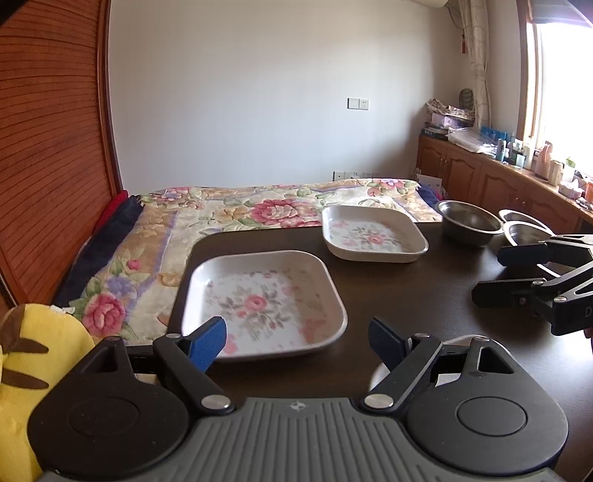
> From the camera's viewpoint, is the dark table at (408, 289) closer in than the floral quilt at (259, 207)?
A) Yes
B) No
A) Yes
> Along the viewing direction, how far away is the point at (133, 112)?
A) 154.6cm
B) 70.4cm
A) 154.6cm
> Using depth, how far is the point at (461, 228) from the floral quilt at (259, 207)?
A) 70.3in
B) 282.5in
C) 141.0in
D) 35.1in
D) 35.1in
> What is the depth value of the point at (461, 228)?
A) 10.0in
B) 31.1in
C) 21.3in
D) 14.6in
D) 14.6in
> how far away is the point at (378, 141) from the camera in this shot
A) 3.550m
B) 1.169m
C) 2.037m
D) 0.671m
C) 2.037m
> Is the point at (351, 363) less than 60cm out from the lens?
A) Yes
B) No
A) Yes
